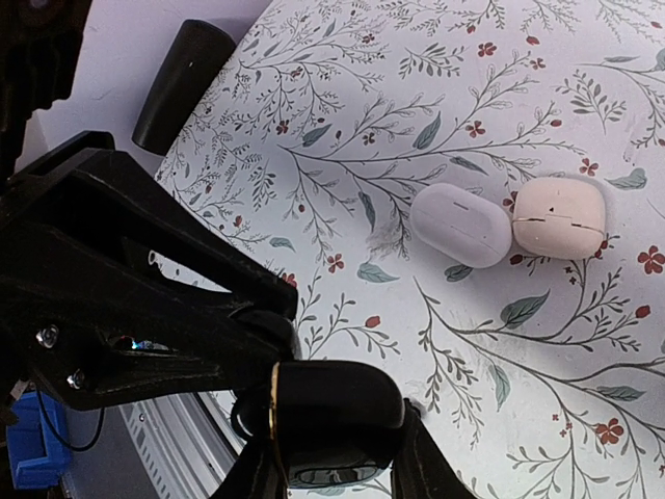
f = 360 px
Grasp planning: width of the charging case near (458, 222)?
1.5 inches
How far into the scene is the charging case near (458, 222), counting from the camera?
7.5 inches
